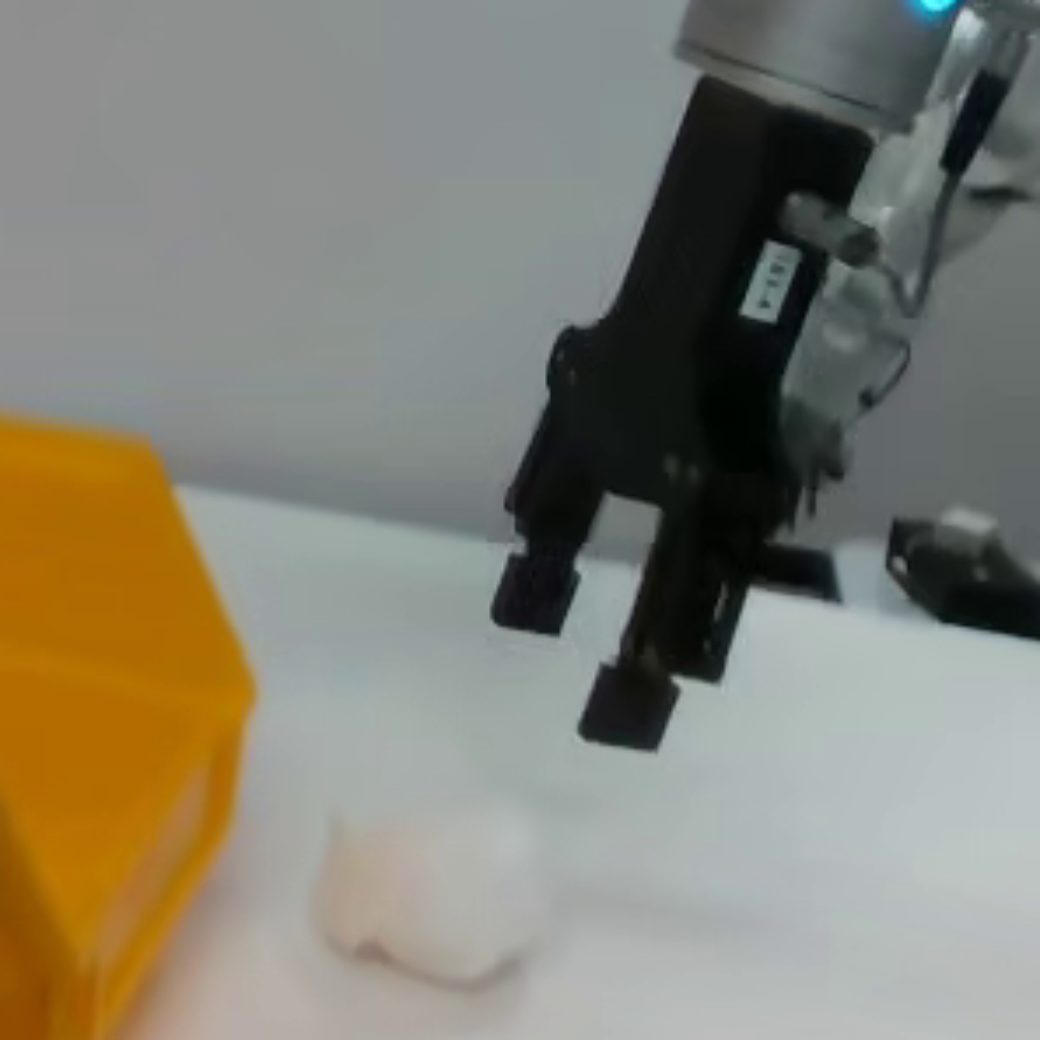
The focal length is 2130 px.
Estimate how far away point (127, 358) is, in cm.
87.6
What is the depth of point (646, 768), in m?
0.665
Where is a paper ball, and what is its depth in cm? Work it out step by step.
Pixel: (435, 891)
Opposite edges: (316, 903), (550, 891)
Apparent span = sqrt((550 - 316)**2 + (903 - 891)**2) = 234 px
True span ~ 6.0 cm
Distance from the camera = focal length * true span / apparent span = 2130 * 6.0 / 234 = 54.6 cm
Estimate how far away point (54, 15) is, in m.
0.839
